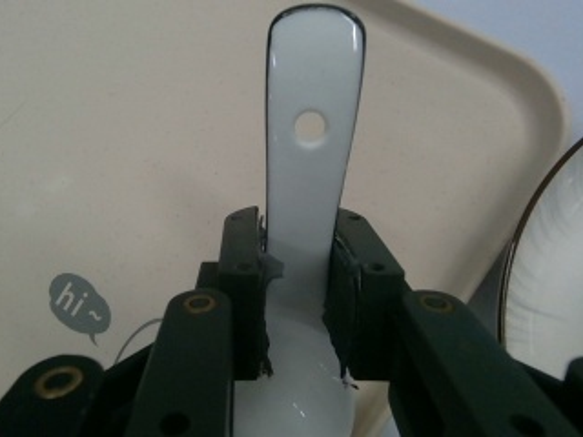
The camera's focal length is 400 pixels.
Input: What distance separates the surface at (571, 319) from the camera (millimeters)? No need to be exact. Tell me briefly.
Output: Approximately 137 mm.
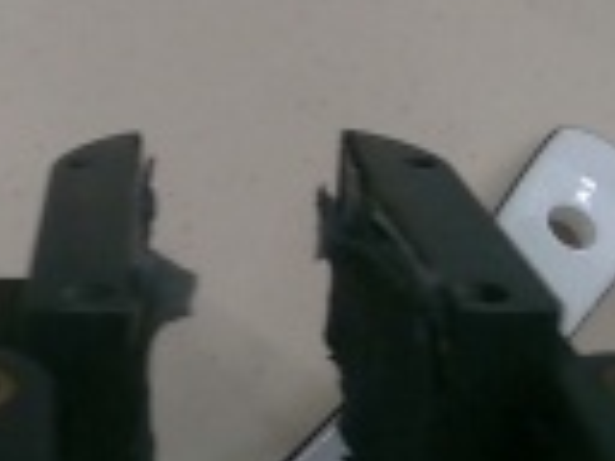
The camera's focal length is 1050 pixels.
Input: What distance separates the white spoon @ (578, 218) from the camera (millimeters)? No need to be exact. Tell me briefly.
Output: Approximately 149 mm.
